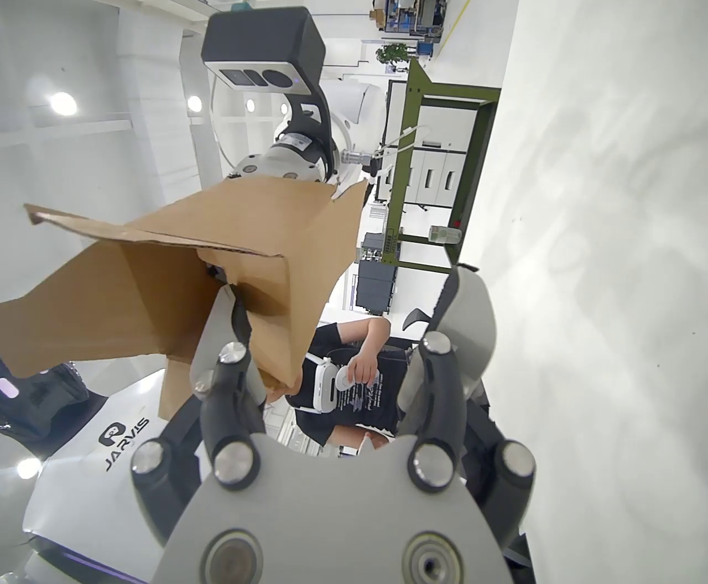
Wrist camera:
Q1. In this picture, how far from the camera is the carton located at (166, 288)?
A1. 13.9 cm

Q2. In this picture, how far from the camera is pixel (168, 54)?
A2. 344.7 cm

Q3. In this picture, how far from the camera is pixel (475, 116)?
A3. 105.2 cm

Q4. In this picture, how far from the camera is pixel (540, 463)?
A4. 25.6 cm

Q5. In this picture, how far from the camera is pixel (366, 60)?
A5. 538.8 cm

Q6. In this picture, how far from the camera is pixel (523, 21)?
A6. 36.5 cm

